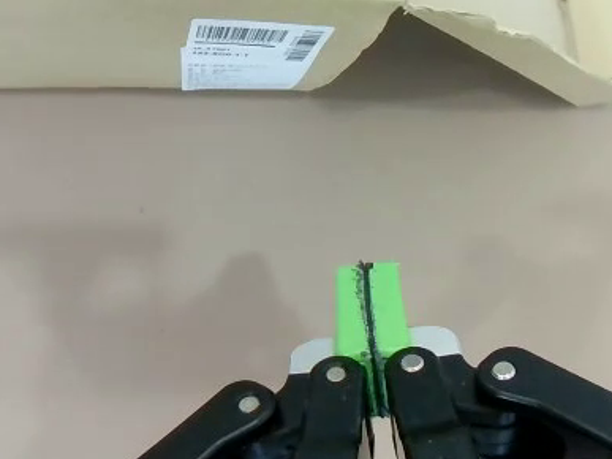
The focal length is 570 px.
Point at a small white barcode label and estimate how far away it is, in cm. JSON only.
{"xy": [256, 54], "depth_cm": 21.6}
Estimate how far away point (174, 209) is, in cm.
26.8
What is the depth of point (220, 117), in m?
0.279
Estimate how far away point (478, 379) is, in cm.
9.7
